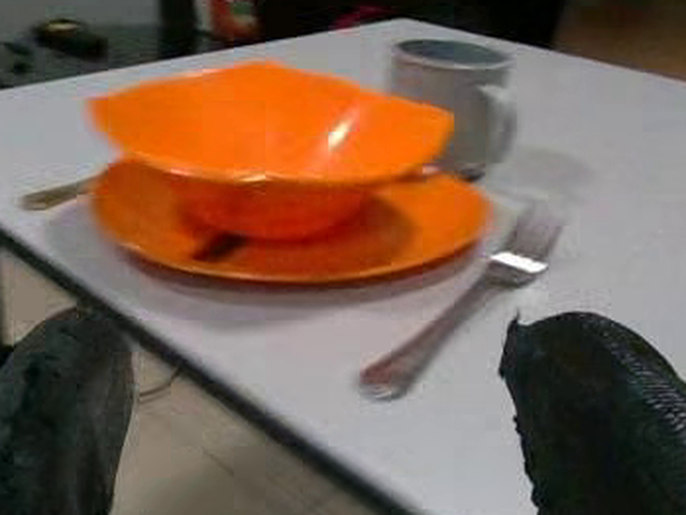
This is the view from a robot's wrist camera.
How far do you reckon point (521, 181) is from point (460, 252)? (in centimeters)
13.7
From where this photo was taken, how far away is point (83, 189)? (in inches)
19.4
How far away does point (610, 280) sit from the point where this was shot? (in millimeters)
451
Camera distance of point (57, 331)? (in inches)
3.3
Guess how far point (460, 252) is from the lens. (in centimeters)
45.4
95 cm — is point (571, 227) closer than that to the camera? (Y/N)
Y
